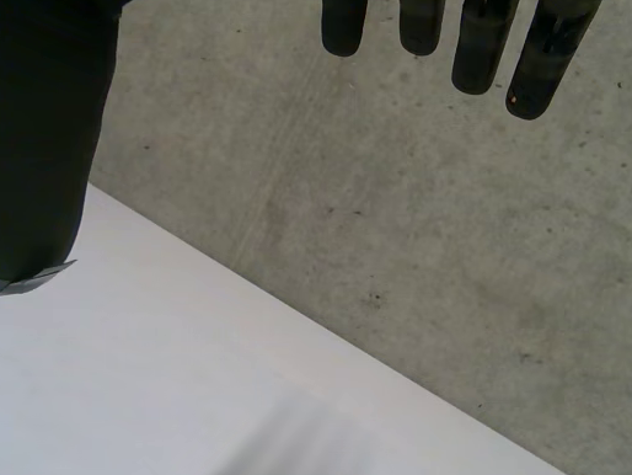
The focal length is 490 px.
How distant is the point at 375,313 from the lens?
0.670 m

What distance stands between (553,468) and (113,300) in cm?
56.9

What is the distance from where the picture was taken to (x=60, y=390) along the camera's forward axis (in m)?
0.365

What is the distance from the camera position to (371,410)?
0.542m

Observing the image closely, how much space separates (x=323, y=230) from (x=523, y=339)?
0.295 metres

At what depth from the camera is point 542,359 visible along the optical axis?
1.993 ft

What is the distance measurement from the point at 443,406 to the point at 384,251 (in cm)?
21.5

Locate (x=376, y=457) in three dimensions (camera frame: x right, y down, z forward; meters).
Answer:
(0.059, 0.211, 0.467)

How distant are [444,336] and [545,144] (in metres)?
0.274

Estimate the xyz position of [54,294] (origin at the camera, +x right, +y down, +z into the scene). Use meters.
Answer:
(-0.251, 0.055, 0.469)

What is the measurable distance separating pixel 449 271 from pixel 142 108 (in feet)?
1.707

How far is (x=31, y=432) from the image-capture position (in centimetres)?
32.2

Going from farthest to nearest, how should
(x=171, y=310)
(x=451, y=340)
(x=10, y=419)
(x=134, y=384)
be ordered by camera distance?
(x=451, y=340) > (x=171, y=310) > (x=134, y=384) > (x=10, y=419)

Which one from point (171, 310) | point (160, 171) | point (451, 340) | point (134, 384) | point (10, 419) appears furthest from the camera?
point (160, 171)

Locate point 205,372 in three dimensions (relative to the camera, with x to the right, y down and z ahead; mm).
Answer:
(-105, 128, 466)

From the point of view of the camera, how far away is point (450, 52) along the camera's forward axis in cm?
59.8

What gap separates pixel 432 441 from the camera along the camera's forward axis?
0.539 meters

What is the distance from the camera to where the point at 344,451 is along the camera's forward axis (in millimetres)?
453

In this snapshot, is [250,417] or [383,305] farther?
[383,305]

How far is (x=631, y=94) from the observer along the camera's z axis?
0.541 m

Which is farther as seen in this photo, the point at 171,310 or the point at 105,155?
the point at 105,155

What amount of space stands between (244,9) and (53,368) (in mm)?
528

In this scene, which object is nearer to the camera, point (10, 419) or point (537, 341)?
point (10, 419)
